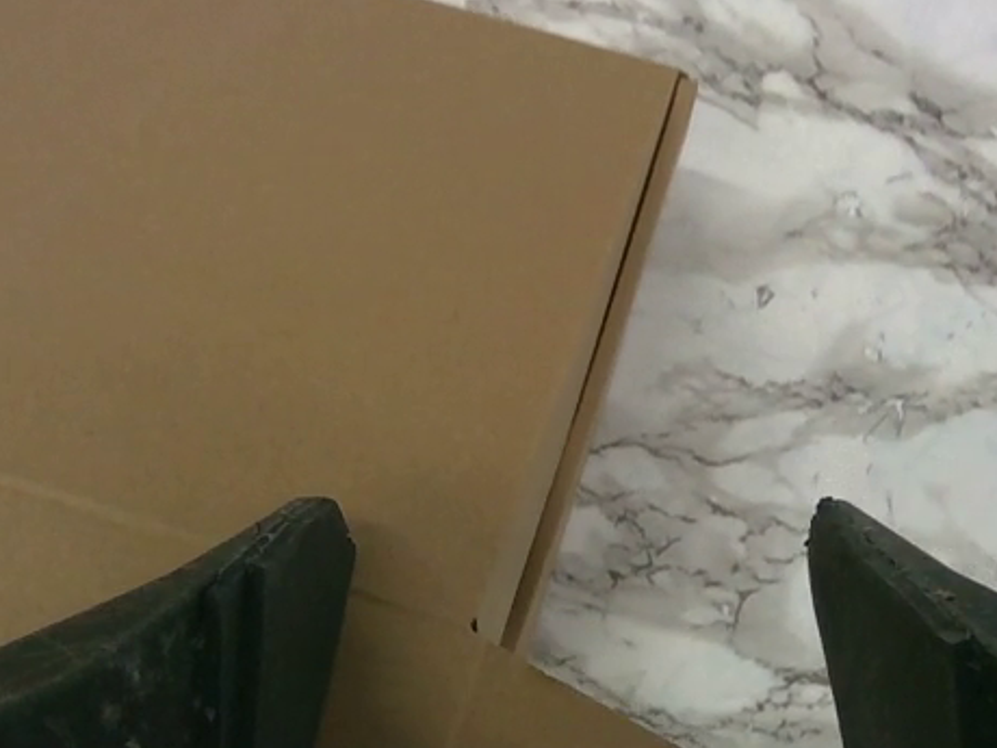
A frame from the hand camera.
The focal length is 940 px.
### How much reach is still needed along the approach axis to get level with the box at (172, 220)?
7.2 cm

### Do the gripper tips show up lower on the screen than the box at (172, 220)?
yes

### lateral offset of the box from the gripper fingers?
8.5 cm to the left

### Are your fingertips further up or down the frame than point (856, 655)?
up

